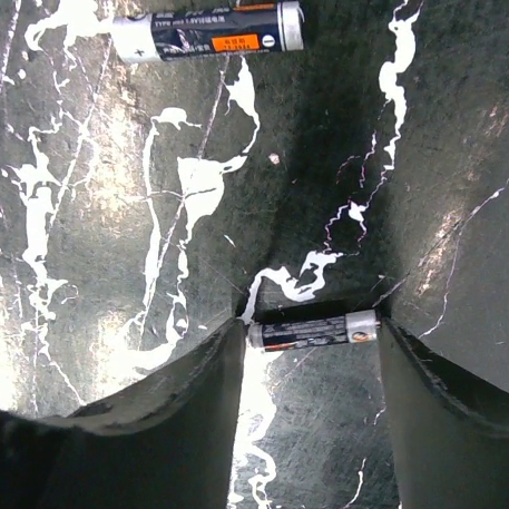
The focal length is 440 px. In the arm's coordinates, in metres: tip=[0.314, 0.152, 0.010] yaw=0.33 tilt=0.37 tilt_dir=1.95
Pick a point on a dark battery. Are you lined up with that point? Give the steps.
Dark battery: at (169, 36)
Spot straight below the gripper: (313, 328)
Error right in the image ≈ -0.031 m
Error up in the image ≈ 0.090 m
Image right, in the arm's axes = (cos(yaw), sin(yaw)) = (cos(0.33), sin(0.33)) = (0.946, 0.324)
Image up, in the arm's axes = (-sin(yaw), cos(yaw)) = (-0.324, 0.946)
Move = error right * image right + error up * image up = -0.031 * (0.946, 0.324) + 0.090 * (-0.324, 0.946) = (-0.058, 0.075) m
New position = tip + move = (0.314, 0.152) + (-0.058, 0.075) = (0.256, 0.227) m
Length of the move = sqrt((-0.058)^2 + 0.075^2) = 0.095 m
Lined up (within 0.02 m)? 0.095 >= 0.02, so no
